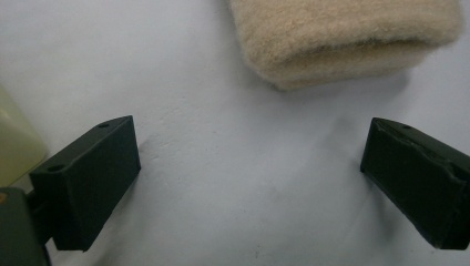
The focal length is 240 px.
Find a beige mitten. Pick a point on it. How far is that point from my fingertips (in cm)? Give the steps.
Where the fingertips would meet: pixel (256, 137), depth ≈ 11.2 cm
Beige mitten: pixel (315, 41), depth ≈ 7.7 cm
Forward = object depth - fingertip depth = 7.7 - 11.2 = -3.5 cm
Right of the fingertips ≈ 1.6 cm
Down from the fingertips ≈ -3.2 cm
Total distance = sqrt(forward^2 + right^2 + down^2) = sqrt((-3.5)^2 + 1.6^2 + (-3.2)^2) = 5.0 cm
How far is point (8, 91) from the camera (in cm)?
11.0
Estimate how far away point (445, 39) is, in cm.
8.3
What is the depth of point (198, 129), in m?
0.104
